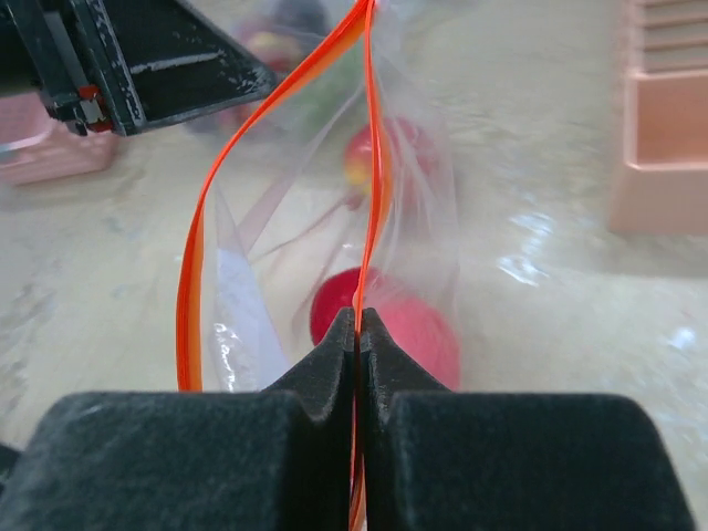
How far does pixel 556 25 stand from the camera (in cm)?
39.3

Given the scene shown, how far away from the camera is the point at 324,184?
0.424m

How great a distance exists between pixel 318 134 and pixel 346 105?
41 mm

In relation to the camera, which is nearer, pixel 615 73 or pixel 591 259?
pixel 591 259

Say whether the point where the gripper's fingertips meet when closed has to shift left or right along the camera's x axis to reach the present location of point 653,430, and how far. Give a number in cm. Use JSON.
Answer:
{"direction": "right", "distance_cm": 2.4}

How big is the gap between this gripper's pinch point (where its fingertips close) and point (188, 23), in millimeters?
153

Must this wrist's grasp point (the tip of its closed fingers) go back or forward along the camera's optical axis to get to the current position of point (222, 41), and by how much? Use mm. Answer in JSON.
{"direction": "forward", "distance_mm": 53}

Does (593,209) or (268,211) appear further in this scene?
(268,211)

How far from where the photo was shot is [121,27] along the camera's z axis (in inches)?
6.85

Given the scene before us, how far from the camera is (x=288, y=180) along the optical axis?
1.450ft

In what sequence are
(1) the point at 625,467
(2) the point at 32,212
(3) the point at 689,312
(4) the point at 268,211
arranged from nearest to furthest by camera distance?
(1) the point at 625,467 < (3) the point at 689,312 < (4) the point at 268,211 < (2) the point at 32,212

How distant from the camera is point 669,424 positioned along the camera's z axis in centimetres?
26.6

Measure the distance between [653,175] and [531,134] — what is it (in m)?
0.140

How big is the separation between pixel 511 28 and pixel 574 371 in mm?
321

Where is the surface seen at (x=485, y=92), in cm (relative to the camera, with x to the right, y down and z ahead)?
(11.3, -16.4, 39.5)

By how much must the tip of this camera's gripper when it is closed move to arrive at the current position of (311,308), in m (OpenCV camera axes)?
(-0.042, 0.016, 0.226)

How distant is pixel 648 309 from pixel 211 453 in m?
0.332

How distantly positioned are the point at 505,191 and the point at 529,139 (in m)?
0.052

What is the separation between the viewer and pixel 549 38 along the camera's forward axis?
1.283 ft

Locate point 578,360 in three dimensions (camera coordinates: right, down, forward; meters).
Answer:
(0.149, 0.061, 0.296)

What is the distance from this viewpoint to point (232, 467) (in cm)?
3.1

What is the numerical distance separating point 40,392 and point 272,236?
0.314m

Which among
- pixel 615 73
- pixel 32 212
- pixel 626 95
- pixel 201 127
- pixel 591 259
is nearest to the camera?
pixel 626 95

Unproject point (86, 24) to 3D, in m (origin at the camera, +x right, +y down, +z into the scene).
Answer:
(-0.101, -0.091, 0.157)

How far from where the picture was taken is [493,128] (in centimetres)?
38.0

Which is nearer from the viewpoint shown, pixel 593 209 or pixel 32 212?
pixel 593 209

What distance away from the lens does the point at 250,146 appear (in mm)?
477
